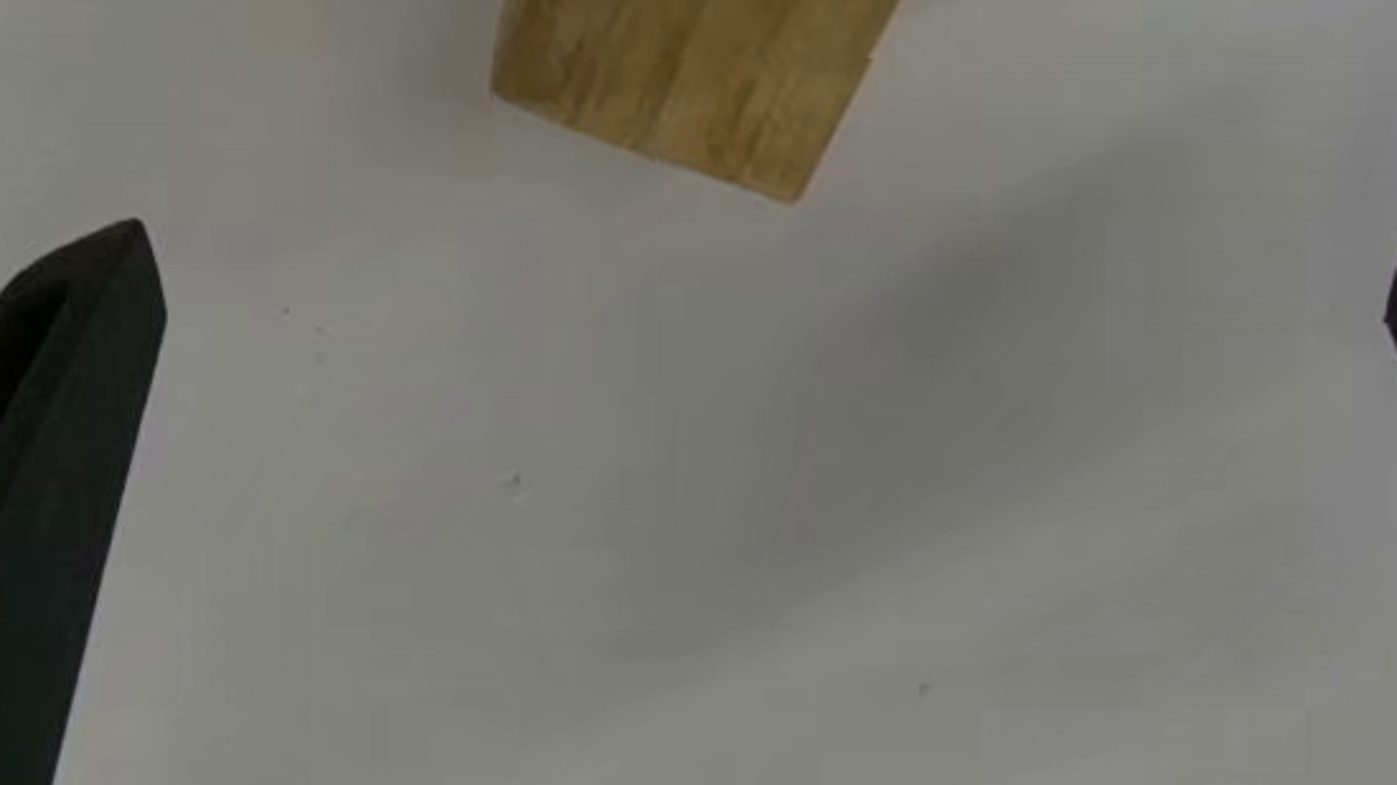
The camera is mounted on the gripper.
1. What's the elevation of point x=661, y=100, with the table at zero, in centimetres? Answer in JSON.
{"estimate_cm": 3.2}
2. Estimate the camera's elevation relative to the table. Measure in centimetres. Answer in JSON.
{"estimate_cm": 15.8}
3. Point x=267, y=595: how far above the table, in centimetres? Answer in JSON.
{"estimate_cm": 0.0}
